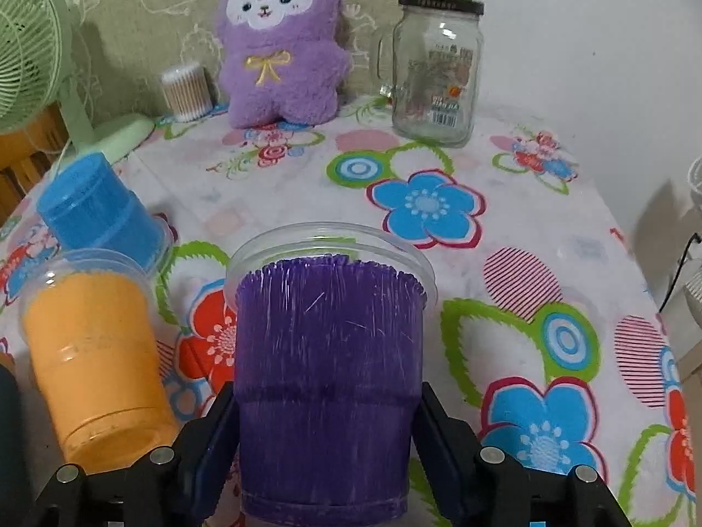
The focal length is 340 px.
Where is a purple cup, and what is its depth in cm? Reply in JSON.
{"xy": [330, 300], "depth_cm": 8.6}
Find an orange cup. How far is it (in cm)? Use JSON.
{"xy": [86, 330], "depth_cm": 10.7}
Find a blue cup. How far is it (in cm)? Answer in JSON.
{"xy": [86, 206], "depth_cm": 14.5}
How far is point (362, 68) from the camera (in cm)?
33.8
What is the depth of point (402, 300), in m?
0.094
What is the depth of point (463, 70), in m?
0.209
